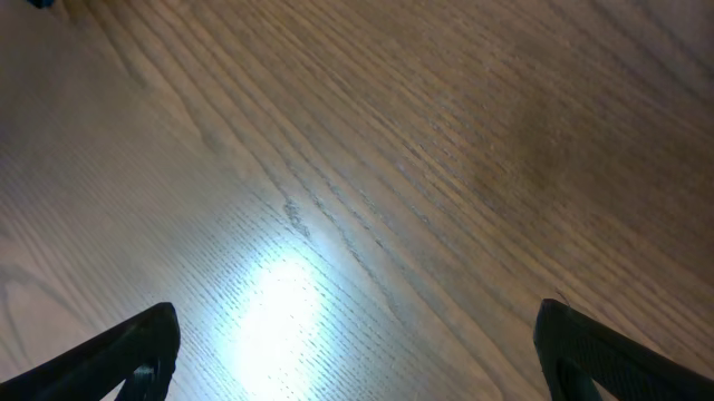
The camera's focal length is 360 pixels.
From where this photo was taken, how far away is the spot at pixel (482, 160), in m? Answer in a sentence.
The spot at pixel (482, 160) appears at a camera distance of 0.212 m.
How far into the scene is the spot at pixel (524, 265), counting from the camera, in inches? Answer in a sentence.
Looking through the camera, the spot at pixel (524, 265) is about 8.2 in away.
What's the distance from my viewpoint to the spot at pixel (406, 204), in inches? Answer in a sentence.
Seen from the camera, the spot at pixel (406, 204) lies at a depth of 8.8 in.
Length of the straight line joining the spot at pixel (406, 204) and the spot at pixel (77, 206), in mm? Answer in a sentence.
The direct distance between the spot at pixel (406, 204) and the spot at pixel (77, 206) works out to 265 mm.
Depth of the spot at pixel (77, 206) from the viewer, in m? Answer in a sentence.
In camera coordinates, the spot at pixel (77, 206) has a depth of 0.290 m.
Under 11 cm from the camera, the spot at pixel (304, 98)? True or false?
false
